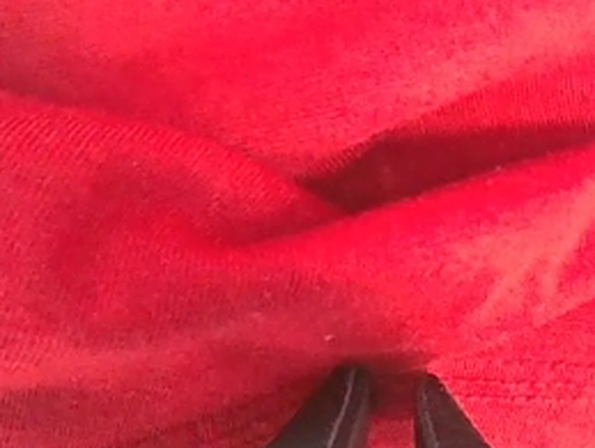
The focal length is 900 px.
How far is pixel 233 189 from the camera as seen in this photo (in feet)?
0.417

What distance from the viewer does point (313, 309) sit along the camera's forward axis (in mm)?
128

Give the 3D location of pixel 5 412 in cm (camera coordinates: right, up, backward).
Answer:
(-4.0, -2.6, -12.6)

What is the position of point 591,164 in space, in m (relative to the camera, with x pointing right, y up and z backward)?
(0.045, 0.009, -0.135)

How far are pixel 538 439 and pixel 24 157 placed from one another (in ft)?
0.301

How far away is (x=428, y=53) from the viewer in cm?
12.5

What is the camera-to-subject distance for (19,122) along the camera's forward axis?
11.8 centimetres

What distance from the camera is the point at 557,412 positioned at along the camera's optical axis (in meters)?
0.147

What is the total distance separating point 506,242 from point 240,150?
41mm

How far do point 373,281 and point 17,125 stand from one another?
5.1 cm

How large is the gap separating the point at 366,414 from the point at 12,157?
62mm

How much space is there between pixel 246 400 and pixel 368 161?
0.040 metres

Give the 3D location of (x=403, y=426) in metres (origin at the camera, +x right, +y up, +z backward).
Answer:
(0.017, -0.033, -0.144)

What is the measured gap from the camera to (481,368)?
144mm

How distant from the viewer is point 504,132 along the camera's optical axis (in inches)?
5.36

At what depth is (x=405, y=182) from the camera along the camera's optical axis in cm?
13.7

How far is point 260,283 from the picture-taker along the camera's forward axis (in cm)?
12.5

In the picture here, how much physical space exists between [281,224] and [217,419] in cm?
3.2
